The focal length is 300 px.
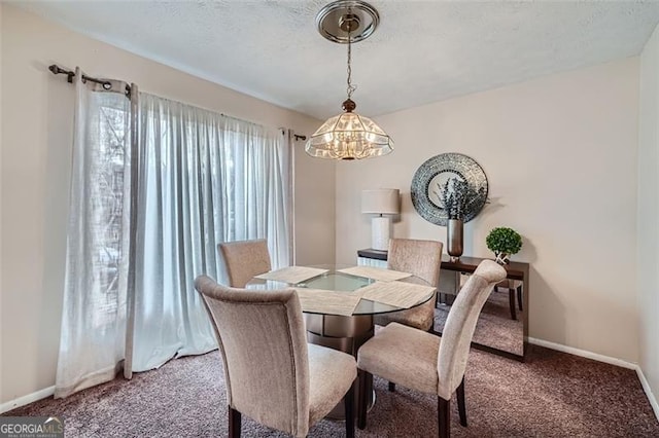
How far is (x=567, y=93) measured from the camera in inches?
104

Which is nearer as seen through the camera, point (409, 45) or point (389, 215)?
point (409, 45)

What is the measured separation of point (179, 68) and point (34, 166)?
1.33 meters

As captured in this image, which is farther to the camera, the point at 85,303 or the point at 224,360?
the point at 85,303

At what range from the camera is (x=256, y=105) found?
3.30 meters

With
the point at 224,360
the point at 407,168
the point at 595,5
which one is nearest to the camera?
the point at 224,360

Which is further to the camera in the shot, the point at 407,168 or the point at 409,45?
the point at 407,168

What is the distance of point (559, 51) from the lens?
2.33 m

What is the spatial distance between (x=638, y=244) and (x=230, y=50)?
3.47 m

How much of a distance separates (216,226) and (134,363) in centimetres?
124

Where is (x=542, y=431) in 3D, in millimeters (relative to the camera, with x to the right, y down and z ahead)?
(1198, 1198, 1704)

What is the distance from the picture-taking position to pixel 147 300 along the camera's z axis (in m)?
2.43

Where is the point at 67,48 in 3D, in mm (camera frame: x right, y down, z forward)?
(-1787, -1162, 2062)

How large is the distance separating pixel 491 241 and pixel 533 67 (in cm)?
153

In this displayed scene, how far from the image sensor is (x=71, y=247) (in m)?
2.02

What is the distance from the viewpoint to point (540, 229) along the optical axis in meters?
2.78

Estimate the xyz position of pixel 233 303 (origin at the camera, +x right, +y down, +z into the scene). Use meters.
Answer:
(-0.36, 0.32, 1.14)

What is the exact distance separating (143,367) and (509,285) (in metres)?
3.01

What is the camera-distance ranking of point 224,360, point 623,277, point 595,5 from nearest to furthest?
point 224,360 → point 595,5 → point 623,277

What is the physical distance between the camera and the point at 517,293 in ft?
8.28

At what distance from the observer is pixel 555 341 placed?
2.73 m

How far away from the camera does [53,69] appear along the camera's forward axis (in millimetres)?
1971

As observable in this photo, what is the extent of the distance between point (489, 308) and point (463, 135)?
178 centimetres
